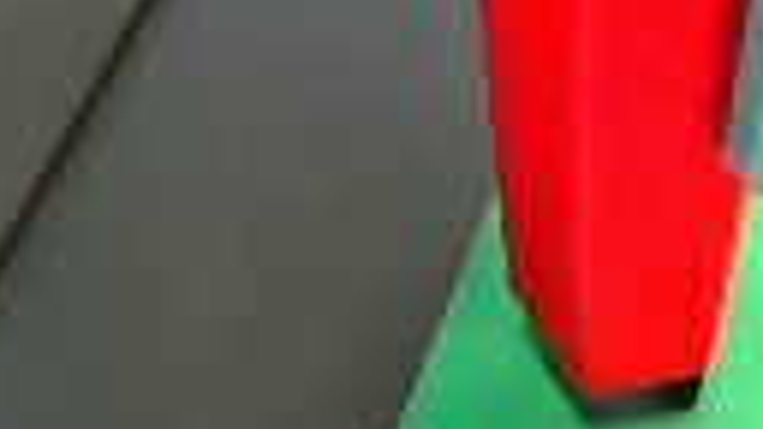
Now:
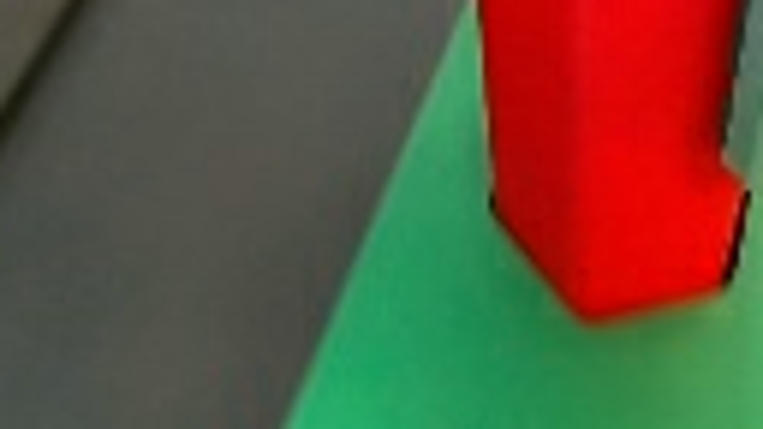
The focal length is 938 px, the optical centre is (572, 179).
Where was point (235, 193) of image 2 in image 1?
[256, 189]
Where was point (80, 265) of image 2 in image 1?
[139, 238]
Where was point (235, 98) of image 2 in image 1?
[256, 114]
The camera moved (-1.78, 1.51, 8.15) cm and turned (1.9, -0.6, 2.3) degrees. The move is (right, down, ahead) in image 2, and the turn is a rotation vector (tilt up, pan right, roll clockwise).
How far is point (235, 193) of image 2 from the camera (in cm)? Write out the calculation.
Same point in image 1: (256, 189)
Lens distortion: small
Without the rotation = (256, 189) rotated by (-1.9, 0.6, -2.3) degrees = (268, 232)
Shift in y = 232 − 193 = 39 px
Pixels from centre = 232 − 179 = 53 px
Depth = (focal length × move down − pixels from centre × move ahead) ÷ shift = (938 × 1.51 − 53 × 8.15) ÷ 39 = (1416.38 − 431.95) ÷ 39 = 984.43 ÷ 39 = 25.2 cm
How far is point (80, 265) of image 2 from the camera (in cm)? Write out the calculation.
Same point in image 1: (139, 238)
Lens distortion: small, but non-square pixels can throw off triangulation
Depth ≈ 23.6 cm
